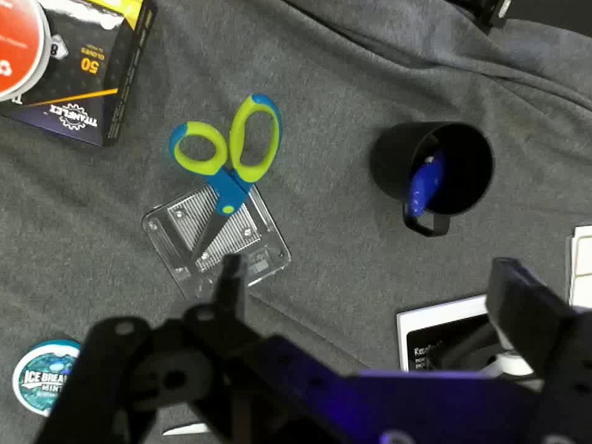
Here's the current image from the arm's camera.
Is point (132, 121) more remote from the camera than point (347, 197)? Nope.
Which one is closer up, point (258, 80) or point (438, 255)? Point (258, 80).
Does point (61, 375) fall at a range of less than 200 mm from the camera? Nope.
Measure the straight-line distance from point (347, 197) to point (24, 396). About 386 mm.
For this image, is point (24, 396) less than 1000 mm away from the camera? Yep.
